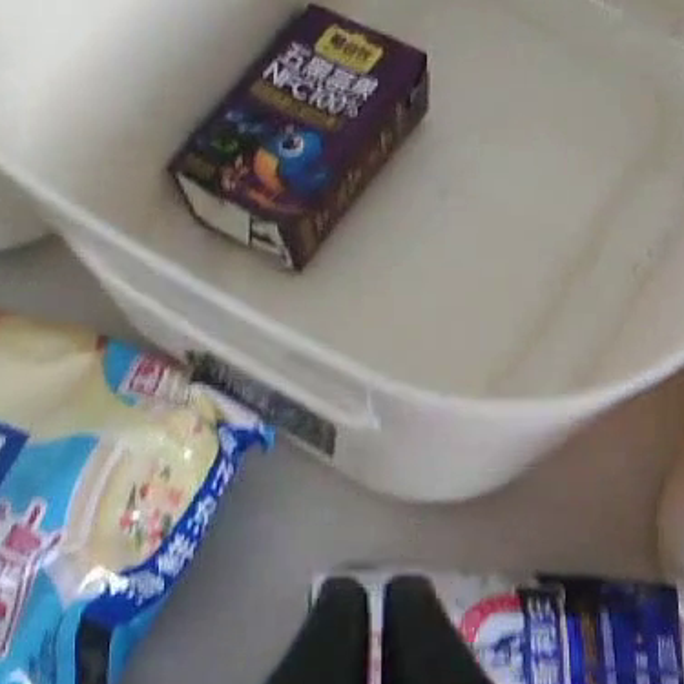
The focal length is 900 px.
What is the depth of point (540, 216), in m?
0.337
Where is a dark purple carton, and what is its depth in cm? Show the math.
Location: (303, 134)
Edge pixels: (220, 235), (380, 33)
Apparent size = √((380 - 220)² + (235 - 33)²) = 258 px
Actual size ≈ 9.1 cm
Distance from the camera = focal length × actual size / apparent size = 900 × 9.1 / 258 = 31.7 cm
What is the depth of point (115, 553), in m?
0.249
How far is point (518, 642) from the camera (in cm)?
24.2
